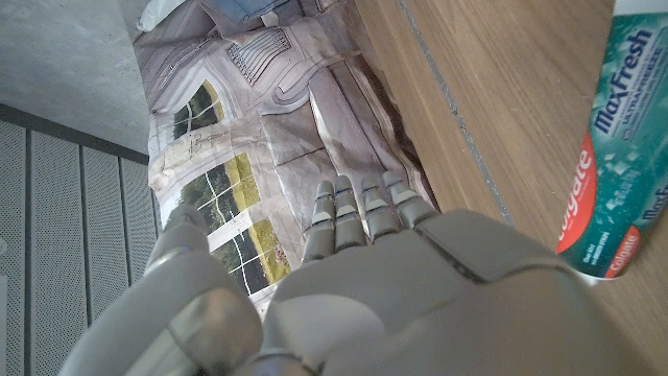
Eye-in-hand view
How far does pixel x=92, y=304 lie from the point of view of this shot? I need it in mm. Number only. 1060
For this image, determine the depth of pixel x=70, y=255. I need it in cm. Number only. 104.7
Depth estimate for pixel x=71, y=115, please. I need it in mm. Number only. 1135
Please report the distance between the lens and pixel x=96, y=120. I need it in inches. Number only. 47.4
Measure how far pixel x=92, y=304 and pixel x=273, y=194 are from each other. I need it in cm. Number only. 113.7
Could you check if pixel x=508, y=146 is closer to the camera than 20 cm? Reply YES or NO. NO
